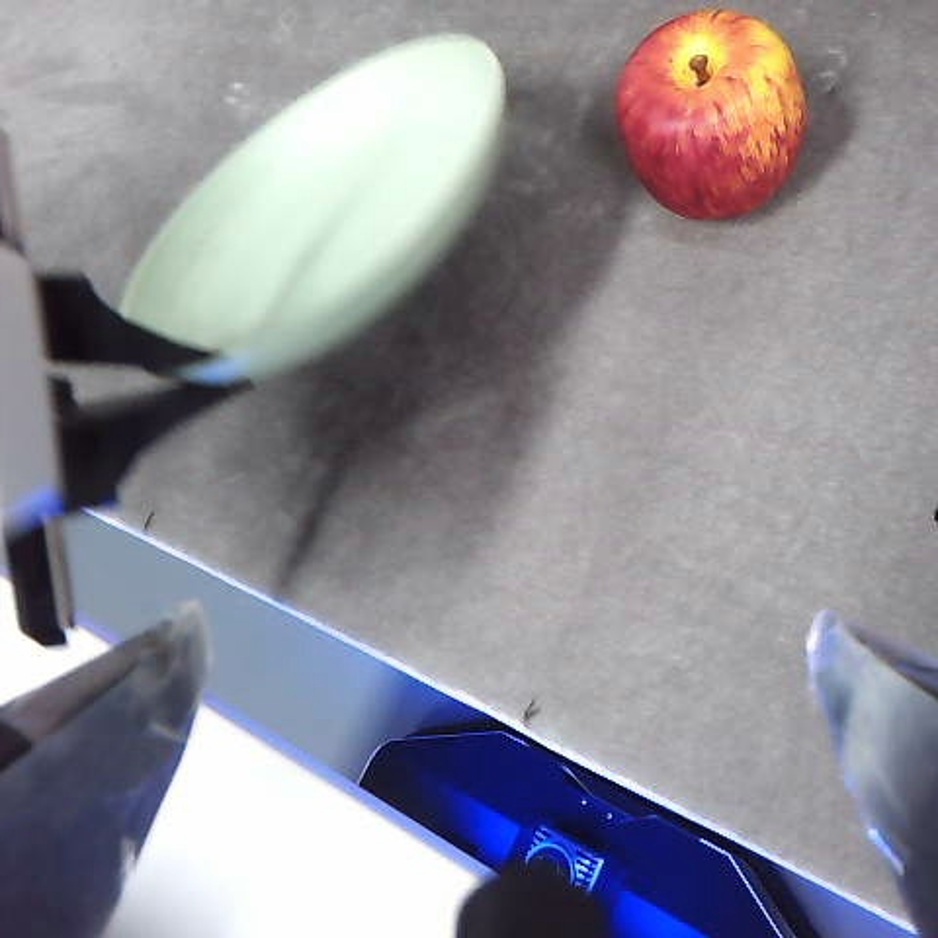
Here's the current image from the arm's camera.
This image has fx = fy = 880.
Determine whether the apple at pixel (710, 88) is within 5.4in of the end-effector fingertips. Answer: no
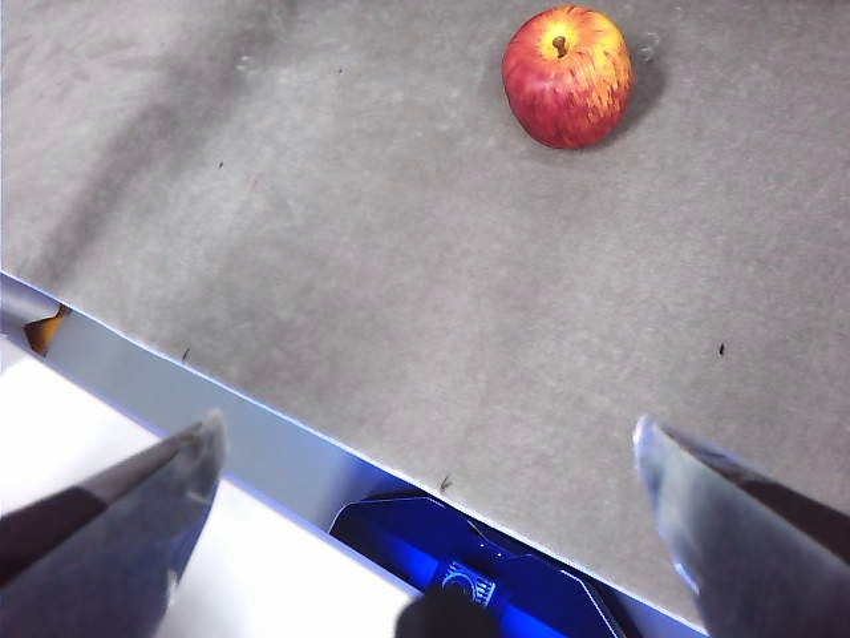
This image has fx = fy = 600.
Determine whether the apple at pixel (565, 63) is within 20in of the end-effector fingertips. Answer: yes
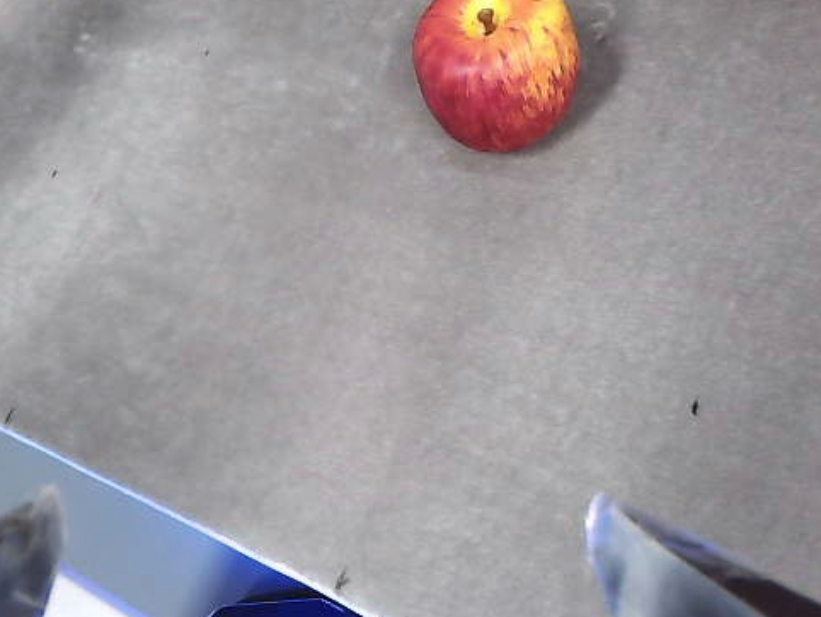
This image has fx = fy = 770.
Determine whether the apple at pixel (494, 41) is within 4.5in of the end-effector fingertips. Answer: no
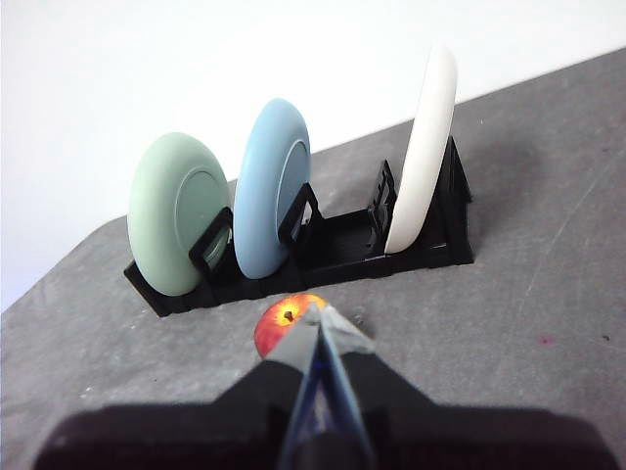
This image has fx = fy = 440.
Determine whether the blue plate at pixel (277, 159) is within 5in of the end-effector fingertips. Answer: no
